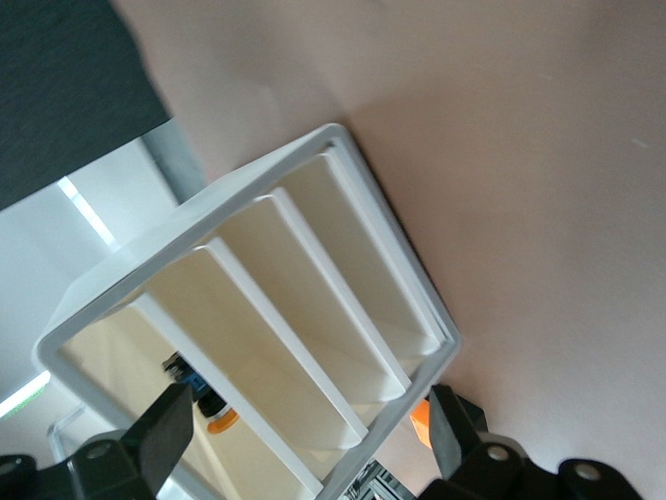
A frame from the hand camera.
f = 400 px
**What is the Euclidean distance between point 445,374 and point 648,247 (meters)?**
Looks like 0.356 m.

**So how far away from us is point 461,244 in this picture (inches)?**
It's 14.1 in away.

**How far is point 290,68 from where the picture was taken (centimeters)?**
Its depth is about 37.6 cm.

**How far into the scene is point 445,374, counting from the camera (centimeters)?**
It's 54.8 cm away.

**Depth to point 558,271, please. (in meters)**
Approximately 0.296 m.

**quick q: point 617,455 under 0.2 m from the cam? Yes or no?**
No

